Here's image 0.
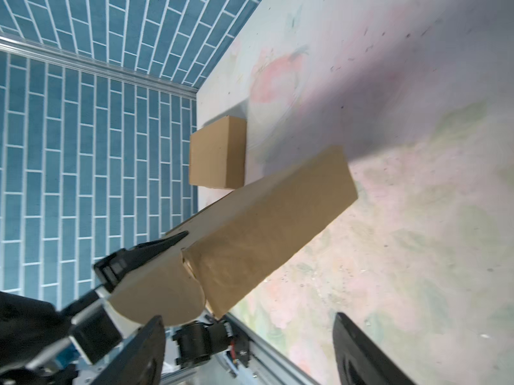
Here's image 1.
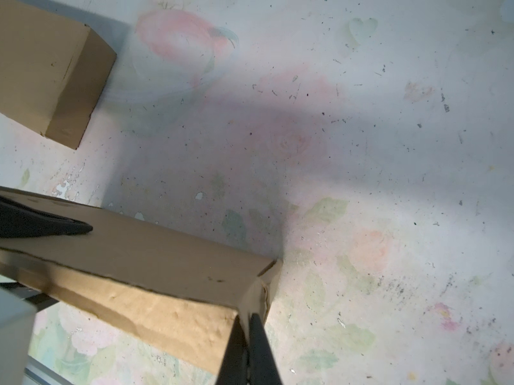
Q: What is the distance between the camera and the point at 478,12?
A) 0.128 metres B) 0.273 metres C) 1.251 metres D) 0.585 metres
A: B)
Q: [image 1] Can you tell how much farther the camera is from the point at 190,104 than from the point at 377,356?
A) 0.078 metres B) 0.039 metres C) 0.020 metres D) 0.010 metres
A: A)
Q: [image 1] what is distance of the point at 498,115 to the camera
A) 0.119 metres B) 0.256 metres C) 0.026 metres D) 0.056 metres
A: B)
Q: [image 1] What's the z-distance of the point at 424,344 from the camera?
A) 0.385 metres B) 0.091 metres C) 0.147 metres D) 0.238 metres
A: D)
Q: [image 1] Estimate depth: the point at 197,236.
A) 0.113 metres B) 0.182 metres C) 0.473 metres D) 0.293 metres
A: D)
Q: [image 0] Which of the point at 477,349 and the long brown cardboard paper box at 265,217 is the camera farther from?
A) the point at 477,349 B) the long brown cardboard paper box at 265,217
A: A)
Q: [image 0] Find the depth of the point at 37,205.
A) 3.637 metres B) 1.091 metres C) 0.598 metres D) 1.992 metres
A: C)
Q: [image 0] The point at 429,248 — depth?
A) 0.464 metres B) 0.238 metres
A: B)
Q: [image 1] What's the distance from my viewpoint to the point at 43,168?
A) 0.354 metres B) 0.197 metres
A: A)
